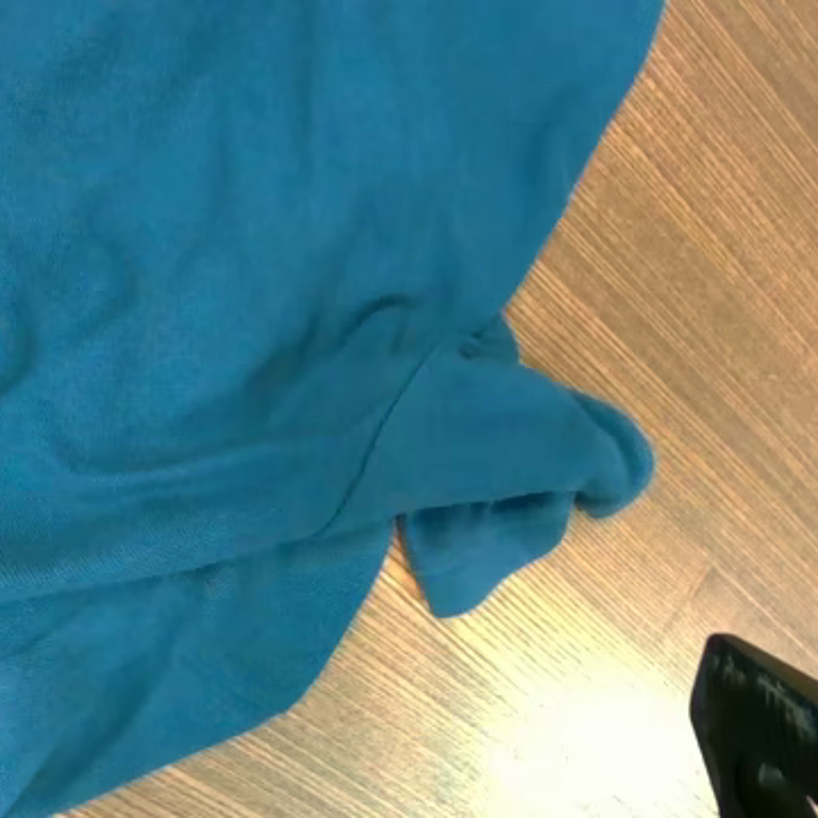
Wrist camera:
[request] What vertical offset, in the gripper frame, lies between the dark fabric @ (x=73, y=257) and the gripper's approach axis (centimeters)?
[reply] up: 2.0
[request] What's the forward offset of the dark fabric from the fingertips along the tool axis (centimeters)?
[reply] 13.5
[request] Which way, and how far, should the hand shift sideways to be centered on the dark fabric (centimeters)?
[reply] left: 7.6
